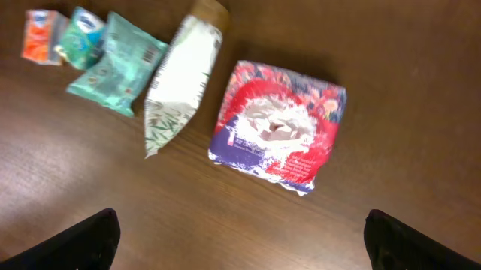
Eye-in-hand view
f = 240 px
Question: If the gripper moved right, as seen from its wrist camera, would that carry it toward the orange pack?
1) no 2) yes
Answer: 1

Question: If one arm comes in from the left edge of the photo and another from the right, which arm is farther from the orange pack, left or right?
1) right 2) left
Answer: 1

